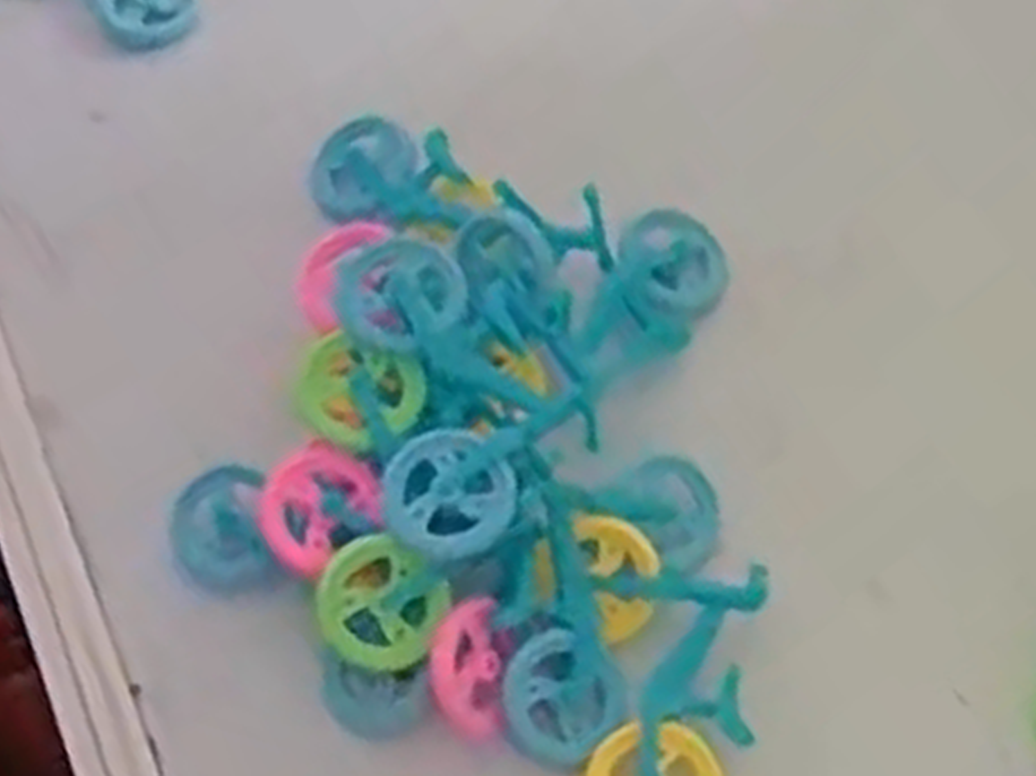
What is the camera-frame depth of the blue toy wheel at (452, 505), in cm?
34.0
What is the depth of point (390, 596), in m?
0.336
